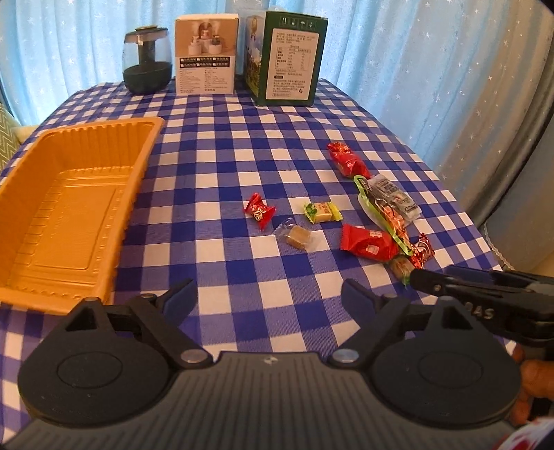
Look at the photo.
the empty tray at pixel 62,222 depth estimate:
25 cm
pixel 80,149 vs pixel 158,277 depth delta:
7 cm
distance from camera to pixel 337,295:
24 cm
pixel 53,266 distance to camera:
21 cm
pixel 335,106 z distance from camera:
55 cm
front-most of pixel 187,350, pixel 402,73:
pixel 187,350
